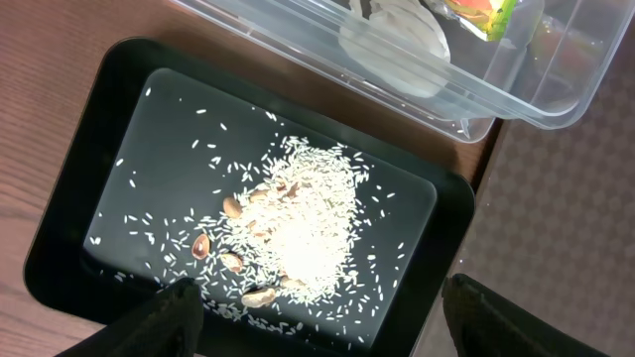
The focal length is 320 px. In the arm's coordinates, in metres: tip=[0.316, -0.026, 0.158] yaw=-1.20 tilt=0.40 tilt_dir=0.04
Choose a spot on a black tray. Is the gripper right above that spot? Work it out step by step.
Black tray: at (71, 267)
Going straight down, the gripper lands at: (290, 206)
Error right in the picture ≈ -0.163 m
Error up in the picture ≈ -0.045 m
Picture right, in the arm's axes = (cos(yaw), sin(yaw)) = (cos(-1.20), sin(-1.20)) = (0.362, -0.932)
Picture up, in the arm's axes = (-sin(yaw), cos(yaw)) = (0.932, 0.362)
Move = error right × picture right + error up × picture up = -0.163 × (0.362, -0.932) + (-0.045) × (0.932, 0.362) = (-0.101, 0.136) m
Goal = tip + move = (0.316, -0.026) + (-0.101, 0.136) = (0.215, 0.110) m
Distance to move = √((-0.101)² + 0.136²) = 0.169 m
Lined up (within 0.02 m)? 0.169 ≥ 0.02, so no
